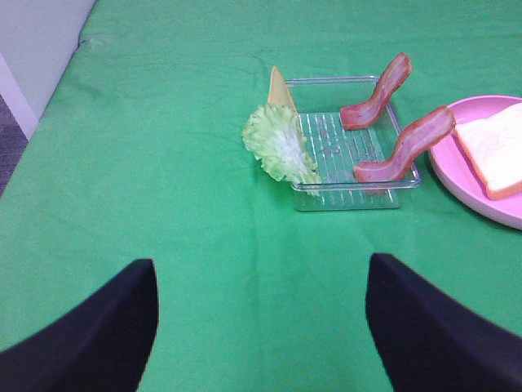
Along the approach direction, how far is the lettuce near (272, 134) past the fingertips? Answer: 32.8 cm
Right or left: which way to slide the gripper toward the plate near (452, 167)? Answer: Right
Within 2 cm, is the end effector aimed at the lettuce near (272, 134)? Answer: No
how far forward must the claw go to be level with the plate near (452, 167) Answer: 35.2 cm
